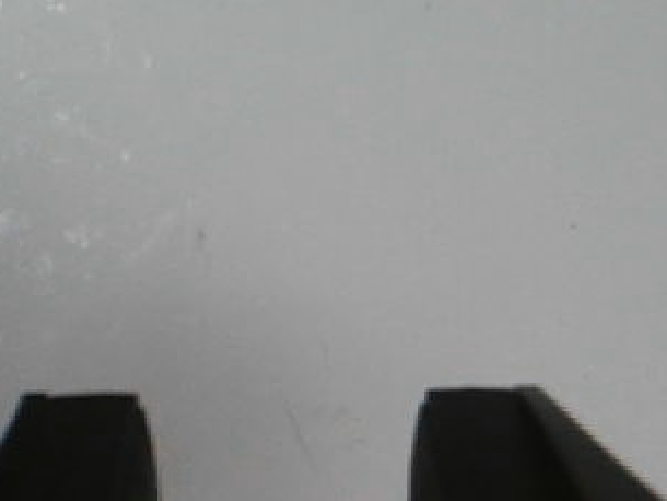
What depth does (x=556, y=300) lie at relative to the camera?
311 millimetres

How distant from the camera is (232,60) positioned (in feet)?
1.049

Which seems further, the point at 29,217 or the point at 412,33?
the point at 412,33

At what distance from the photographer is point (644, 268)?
31.9 cm

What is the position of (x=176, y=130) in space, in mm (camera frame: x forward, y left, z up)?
(310, 46, 35)

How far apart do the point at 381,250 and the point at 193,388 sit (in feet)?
0.216

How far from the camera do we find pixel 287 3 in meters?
0.328

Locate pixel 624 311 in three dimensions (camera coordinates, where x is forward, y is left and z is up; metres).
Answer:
(0.314, -0.082, -0.017)

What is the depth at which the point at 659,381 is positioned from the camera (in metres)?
0.309

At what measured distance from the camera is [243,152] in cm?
31.1

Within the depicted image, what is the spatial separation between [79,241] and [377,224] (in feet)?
0.277

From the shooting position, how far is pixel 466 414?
0.109m

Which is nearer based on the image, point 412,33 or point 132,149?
point 132,149

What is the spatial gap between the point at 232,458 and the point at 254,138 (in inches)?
3.60

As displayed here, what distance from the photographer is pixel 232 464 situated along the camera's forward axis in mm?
283

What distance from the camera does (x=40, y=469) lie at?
0.316 ft

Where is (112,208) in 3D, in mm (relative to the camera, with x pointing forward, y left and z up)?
(299, 62, 12)

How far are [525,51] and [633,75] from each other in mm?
34

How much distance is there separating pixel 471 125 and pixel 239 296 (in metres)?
0.088
